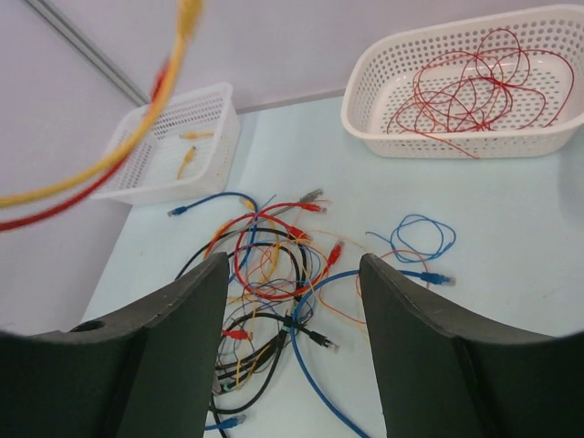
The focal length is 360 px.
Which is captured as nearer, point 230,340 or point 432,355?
point 432,355

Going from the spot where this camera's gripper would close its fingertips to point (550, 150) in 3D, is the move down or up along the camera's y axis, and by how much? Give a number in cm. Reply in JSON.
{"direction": "up", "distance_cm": 11.6}

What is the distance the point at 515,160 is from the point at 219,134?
0.510m

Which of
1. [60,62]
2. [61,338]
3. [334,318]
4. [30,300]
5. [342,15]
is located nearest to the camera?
[61,338]

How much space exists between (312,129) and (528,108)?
379mm

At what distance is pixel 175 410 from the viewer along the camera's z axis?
8.5cm

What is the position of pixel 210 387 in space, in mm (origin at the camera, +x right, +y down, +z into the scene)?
(-29, 55, 118)

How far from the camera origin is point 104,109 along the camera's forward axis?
0.873 m

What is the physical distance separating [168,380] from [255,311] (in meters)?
0.522

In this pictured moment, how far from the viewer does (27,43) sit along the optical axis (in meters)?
0.726

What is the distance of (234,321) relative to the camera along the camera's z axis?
0.598 meters

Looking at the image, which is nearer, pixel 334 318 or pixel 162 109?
pixel 334 318

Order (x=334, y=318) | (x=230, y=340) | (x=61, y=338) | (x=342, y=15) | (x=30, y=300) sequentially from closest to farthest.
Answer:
1. (x=61, y=338)
2. (x=334, y=318)
3. (x=230, y=340)
4. (x=342, y=15)
5. (x=30, y=300)

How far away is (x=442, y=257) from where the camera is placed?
1.651 ft

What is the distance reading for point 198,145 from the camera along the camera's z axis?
34.23 inches

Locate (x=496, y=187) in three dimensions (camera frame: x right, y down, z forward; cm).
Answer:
(29.3, -4.9, 51.6)

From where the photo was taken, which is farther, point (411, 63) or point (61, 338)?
point (411, 63)

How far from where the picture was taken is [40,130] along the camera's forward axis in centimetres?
74.8

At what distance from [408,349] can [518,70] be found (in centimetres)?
66.4

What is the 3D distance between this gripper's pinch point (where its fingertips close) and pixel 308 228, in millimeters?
476

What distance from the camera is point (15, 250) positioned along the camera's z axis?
0.707m

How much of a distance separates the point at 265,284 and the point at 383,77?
44.6 centimetres

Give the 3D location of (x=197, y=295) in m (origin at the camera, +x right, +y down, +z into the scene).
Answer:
(-0.028, 0.021, 0.102)

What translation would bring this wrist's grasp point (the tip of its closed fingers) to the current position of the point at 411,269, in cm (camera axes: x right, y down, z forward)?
(16.7, 5.3, 36.6)

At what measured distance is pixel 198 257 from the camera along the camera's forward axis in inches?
27.68

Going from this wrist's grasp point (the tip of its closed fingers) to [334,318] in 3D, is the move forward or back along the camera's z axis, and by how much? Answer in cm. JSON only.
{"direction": "forward", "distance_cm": 37.8}

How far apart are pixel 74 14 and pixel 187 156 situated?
368mm
